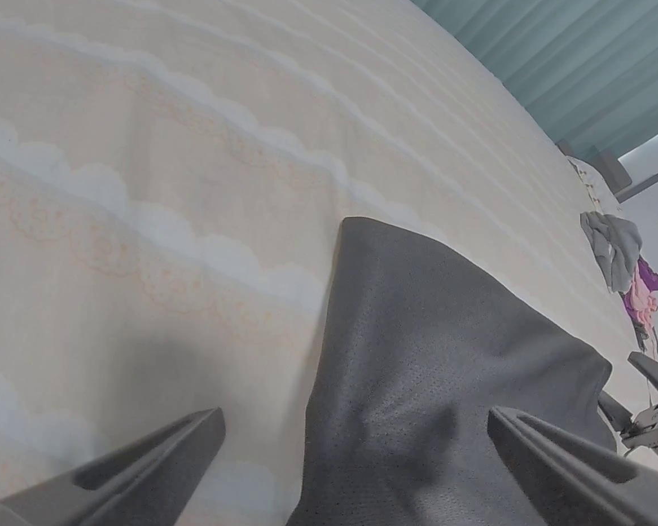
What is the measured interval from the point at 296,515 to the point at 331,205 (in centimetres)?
13.2

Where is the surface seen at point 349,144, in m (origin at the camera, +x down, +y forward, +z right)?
(-0.075, 0.177, 0.012)

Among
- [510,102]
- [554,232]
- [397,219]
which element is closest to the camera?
[397,219]

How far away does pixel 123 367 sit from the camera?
0.246 ft

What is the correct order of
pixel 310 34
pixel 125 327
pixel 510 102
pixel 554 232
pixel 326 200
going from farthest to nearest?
pixel 510 102 > pixel 554 232 > pixel 310 34 > pixel 326 200 > pixel 125 327

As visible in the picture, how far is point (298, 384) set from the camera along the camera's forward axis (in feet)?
0.322

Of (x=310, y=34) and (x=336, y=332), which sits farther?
(x=310, y=34)

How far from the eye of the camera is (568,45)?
0.944 metres

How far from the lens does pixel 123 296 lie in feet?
0.272

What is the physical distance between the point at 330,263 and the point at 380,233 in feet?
0.103

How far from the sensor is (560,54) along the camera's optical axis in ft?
3.283

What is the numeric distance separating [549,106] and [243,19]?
1.789 m

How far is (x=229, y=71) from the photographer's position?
0.502 feet

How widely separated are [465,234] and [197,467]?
0.213m

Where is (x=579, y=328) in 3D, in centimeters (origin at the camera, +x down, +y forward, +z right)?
(8.0, 27.8, 30.8)

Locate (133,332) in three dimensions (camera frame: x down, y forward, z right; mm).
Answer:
(21, 80, -61)

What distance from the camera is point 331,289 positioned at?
0.403 ft

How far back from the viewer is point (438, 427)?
111 mm

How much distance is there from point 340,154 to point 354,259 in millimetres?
72

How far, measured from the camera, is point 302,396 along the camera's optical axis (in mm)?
97

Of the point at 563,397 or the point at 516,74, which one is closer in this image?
the point at 563,397

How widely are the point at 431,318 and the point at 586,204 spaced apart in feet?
3.625

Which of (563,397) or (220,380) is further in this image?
(563,397)
